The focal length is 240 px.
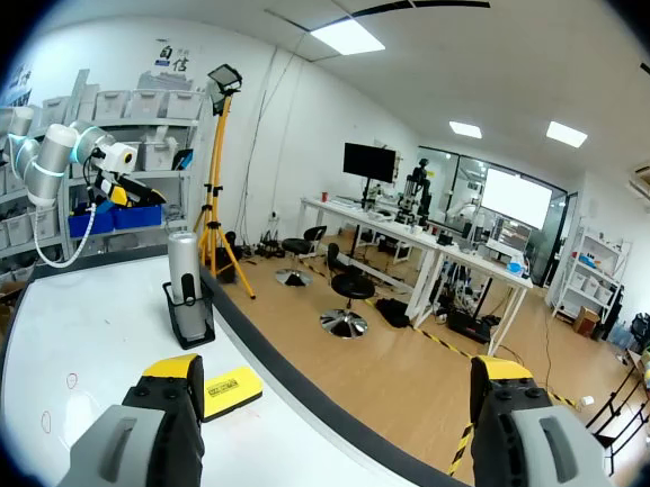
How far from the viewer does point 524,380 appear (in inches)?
2.06

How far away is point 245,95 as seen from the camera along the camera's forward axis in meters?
2.185

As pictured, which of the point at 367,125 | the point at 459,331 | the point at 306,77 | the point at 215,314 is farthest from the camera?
the point at 367,125

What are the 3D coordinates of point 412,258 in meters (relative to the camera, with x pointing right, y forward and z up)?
(1.470, 3.790, -0.236)

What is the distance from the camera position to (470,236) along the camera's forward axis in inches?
88.80

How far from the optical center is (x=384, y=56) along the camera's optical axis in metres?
2.130

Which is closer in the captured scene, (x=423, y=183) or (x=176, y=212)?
(x=176, y=212)

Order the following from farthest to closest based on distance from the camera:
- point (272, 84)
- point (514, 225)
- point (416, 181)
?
point (416, 181)
point (272, 84)
point (514, 225)

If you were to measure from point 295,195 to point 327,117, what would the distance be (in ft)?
4.095

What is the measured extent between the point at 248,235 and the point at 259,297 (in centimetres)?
115.0

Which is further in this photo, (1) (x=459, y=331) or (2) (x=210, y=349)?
(1) (x=459, y=331)

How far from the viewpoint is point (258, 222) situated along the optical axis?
9.547 ft

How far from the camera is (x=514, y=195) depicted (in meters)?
1.460

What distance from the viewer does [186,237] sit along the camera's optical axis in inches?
12.36

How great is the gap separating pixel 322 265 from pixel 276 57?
2.692 metres

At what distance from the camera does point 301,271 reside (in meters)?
2.545

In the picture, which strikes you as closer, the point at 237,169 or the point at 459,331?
the point at 459,331

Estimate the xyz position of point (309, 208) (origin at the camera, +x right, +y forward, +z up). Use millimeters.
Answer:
(-221, 3292, 488)

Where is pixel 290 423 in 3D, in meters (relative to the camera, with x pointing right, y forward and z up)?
(-0.051, 0.250, -0.241)

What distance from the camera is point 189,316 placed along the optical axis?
1.070ft

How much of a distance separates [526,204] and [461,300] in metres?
1.397

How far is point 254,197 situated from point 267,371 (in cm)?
265.2

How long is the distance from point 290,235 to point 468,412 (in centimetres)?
297.0
